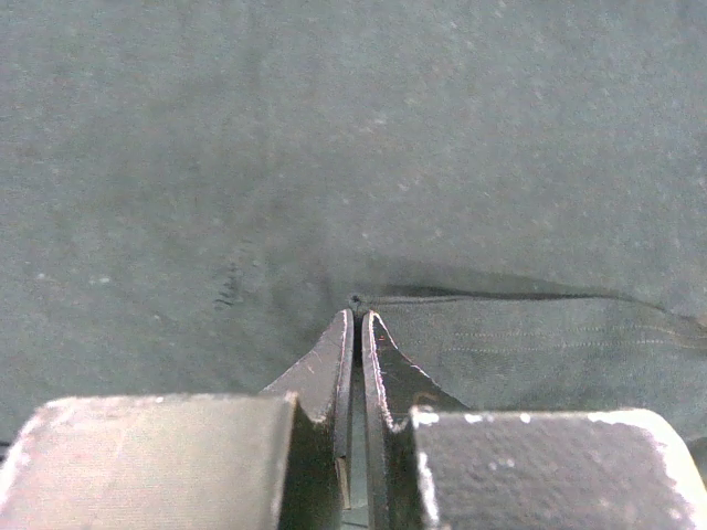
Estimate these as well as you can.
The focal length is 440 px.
Which is the more distant of the spot at (373, 356) and the spot at (304, 192)?
(a) the spot at (304, 192) (b) the spot at (373, 356)
(a)

Guess how far the spot at (119, 316) is from the lens.
(a) 4.7 centimeters (b) 18.7 centimeters (c) 9.4 centimeters
(b)

Measure the spot at (639, 303) to the spot at (516, 118), straight line.
(a) 4.7 centimeters (b) 10.3 centimeters (c) 6.9 centimeters (d) 3.1 centimeters
(b)

